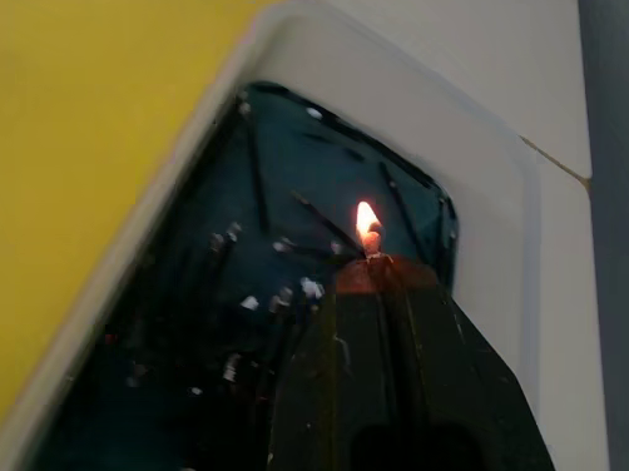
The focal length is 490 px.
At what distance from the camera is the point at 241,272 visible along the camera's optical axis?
0.608ft

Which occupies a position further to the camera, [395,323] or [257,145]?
[257,145]

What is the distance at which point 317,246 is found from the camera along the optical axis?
0.209 metres

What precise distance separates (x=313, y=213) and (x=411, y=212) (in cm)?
5.5

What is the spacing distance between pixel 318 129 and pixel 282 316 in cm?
9.4

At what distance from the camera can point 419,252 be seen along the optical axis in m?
0.235

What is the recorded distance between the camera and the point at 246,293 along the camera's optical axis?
0.183 meters

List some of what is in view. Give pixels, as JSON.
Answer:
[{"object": "burning match", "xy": [370, 233]}, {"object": "water-filled tray", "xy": [312, 63]}]

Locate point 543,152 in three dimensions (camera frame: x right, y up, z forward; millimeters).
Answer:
(187, 68, 392)

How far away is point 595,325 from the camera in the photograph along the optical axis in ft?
1.093

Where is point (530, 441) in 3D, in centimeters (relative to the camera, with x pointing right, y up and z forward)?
(2.6, -2.5, 5.9)

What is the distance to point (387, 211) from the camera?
0.776 feet

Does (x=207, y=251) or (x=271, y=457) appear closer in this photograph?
(x=271, y=457)

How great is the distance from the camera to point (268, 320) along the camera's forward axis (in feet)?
0.605

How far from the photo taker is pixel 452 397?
2.43 inches

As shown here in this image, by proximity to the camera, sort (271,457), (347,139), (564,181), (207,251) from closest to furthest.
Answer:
(271,457) → (207,251) → (347,139) → (564,181)

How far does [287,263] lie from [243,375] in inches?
1.86

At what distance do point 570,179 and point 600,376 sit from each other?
0.163 metres
